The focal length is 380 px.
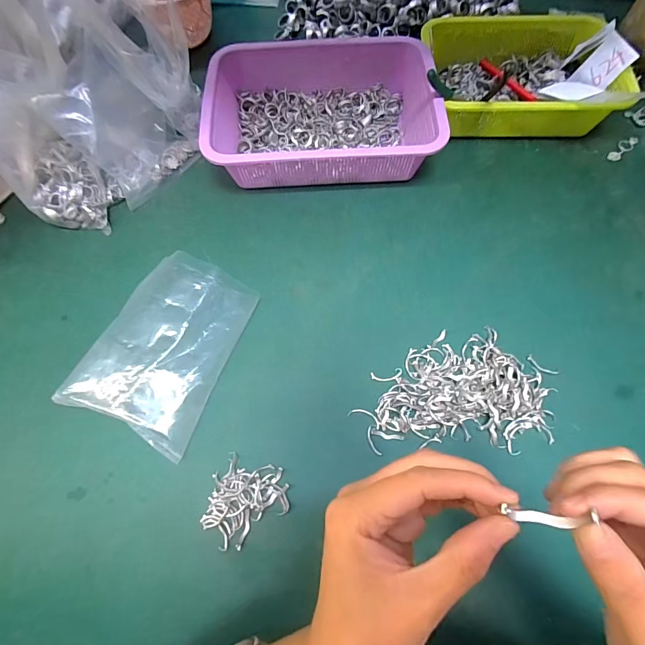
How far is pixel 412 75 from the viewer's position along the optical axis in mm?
540

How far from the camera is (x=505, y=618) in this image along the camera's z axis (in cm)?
32.1

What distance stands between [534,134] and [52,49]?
71.1 centimetres

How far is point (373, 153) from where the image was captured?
50.1cm

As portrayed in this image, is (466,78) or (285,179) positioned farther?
(466,78)

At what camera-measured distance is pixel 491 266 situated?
46.9cm

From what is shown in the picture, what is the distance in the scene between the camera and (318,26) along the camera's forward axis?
64.5 centimetres

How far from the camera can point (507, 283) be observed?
458 mm

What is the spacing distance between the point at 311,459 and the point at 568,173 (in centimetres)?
50.9

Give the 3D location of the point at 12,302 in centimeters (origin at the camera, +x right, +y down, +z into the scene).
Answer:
(-37.2, -2.4, 45.7)

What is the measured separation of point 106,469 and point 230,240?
292 millimetres

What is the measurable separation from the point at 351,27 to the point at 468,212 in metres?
0.399

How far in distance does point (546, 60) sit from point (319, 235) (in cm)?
43.5

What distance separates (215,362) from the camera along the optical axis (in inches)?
15.96

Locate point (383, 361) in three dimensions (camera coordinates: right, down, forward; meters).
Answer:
(0.066, 0.043, 0.417)

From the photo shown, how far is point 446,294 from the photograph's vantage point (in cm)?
45.2

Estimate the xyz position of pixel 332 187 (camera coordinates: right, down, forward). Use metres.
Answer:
(0.014, -0.189, 0.531)

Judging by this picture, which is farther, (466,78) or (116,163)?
(466,78)

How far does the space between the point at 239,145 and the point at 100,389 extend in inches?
14.35

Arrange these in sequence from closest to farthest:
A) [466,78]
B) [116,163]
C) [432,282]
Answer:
[432,282]
[116,163]
[466,78]

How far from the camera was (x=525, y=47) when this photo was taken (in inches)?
24.13

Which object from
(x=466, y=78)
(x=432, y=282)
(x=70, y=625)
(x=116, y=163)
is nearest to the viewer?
(x=70, y=625)

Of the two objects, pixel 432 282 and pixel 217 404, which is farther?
pixel 432 282
